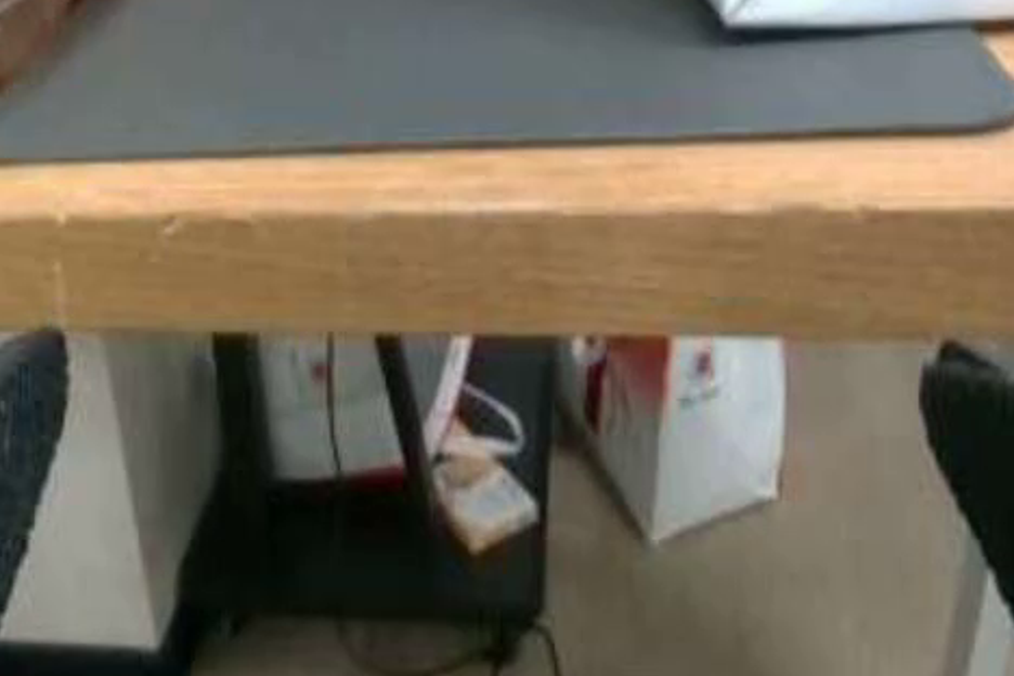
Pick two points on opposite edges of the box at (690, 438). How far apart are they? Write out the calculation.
Real size ≈ 26.1 cm
Edge pixels: (587, 441), (782, 437)
Apparent size = sqrt((782 - 587)^2 + (441 - 437)^2) = 195 px
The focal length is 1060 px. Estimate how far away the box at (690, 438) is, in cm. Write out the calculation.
Distance from the camera = focal length * real size / apparent size = 1060 * 26.1 / 195 = 141.9 cm
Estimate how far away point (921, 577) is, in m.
1.285
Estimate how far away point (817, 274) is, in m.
0.200
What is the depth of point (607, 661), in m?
1.216
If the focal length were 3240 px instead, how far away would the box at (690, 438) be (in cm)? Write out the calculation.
Distance from the camera = focal length * real size / apparent size = 3240 * 26.1 / 195 = 433.7 cm
